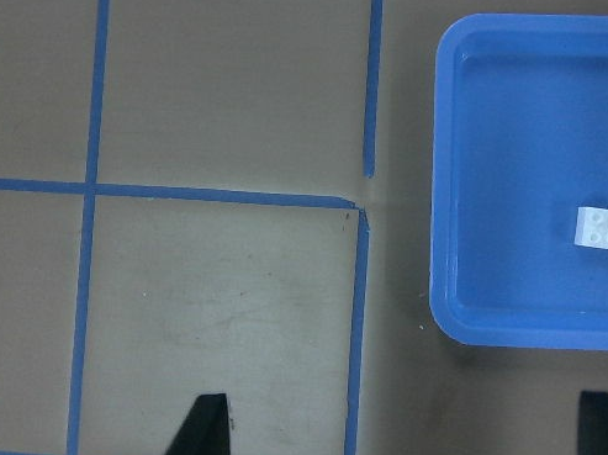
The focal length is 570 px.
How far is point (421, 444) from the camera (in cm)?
48.8
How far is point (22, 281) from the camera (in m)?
0.503
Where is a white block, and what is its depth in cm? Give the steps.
Pixel: (598, 227)
Edge pixels: (597, 247), (602, 209)
Span in the image = √((602 - 597)² + (247 - 209)²) = 38 px
Real span ≈ 3.1 cm
Depth = focal length × real span / span in the image = 570 × 3.1 / 38 = 46.5 cm
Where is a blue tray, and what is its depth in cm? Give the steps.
Pixel: (565, 114)
Edge pixels: (591, 348), (598, 17)
Span in the image = √((598 - 591)² + (348 - 17)²) = 331 px
Real span ≈ 26.4 cm
Depth = focal length × real span / span in the image = 570 × 26.4 / 331 = 45.5 cm
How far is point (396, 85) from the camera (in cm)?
49.4
